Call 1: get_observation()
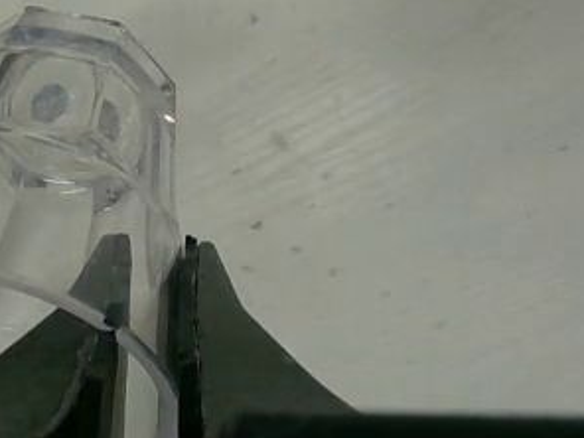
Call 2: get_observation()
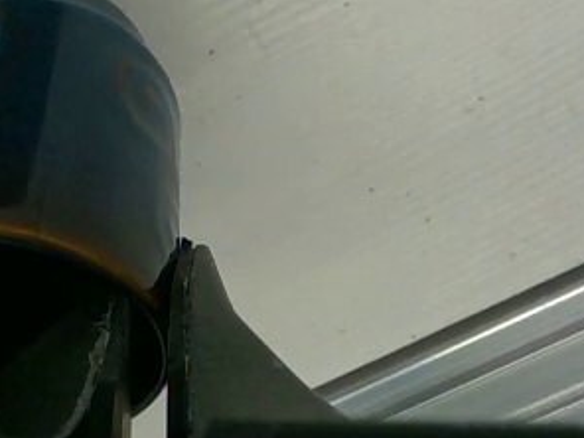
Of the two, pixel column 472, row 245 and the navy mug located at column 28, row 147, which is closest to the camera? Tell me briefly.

The navy mug located at column 28, row 147, I think.

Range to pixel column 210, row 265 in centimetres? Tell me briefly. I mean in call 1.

12.9 cm or so.

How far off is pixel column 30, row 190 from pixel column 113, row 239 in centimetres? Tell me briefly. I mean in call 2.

Close to 1.4 cm.

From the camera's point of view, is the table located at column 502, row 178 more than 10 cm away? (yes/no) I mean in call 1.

yes

